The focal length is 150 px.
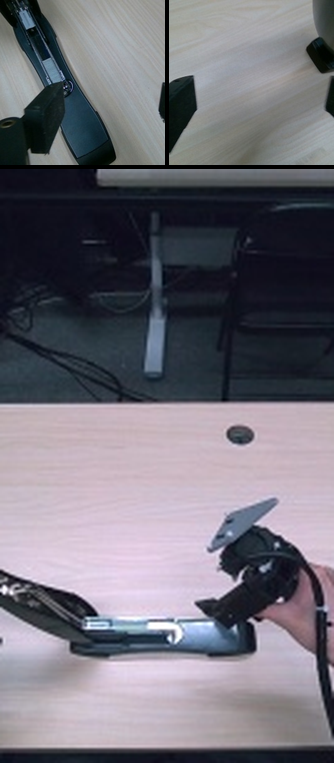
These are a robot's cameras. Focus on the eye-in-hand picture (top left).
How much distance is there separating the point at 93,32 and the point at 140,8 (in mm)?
97

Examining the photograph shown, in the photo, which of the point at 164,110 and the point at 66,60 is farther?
the point at 66,60

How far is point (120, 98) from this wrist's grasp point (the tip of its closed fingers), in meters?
0.101

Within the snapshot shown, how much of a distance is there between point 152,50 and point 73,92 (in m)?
0.139

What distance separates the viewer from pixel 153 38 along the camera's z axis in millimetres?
231

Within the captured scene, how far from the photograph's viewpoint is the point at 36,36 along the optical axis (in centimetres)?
20.2

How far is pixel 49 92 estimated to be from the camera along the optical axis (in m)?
0.087

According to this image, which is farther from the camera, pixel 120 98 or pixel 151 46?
pixel 151 46

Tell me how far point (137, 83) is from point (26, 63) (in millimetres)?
164

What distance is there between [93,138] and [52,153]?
0.186 feet

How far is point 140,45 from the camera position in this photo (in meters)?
0.228

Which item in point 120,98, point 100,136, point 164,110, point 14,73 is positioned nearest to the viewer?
point 164,110

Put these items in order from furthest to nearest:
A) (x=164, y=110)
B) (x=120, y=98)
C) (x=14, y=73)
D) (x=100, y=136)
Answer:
(x=14, y=73)
(x=120, y=98)
(x=100, y=136)
(x=164, y=110)

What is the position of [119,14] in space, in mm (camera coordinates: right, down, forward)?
(62, -115, 247)

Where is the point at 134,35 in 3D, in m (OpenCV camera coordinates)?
(0.085, -0.076, 0.234)

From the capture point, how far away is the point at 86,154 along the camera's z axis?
0.170 meters

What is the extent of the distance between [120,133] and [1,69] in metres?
0.189

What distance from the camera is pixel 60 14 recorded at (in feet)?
0.828

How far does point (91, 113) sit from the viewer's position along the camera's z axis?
7.23 inches

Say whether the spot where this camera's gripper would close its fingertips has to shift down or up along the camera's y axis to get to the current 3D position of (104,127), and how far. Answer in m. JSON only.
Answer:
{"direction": "down", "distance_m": 0.048}

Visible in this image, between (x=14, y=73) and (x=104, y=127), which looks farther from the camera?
(x=14, y=73)

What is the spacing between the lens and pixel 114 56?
0.225 m

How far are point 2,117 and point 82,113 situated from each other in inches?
4.19

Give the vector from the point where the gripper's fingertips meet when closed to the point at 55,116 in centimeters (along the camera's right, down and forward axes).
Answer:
(-3.6, 1.2, -2.7)

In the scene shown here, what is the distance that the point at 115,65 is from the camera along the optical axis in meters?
0.220

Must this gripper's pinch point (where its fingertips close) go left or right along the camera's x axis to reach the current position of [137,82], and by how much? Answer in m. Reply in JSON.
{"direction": "right", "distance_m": 0.058}

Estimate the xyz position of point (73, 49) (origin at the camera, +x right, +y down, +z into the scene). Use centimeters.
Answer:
(-1.2, -5.1, 23.2)
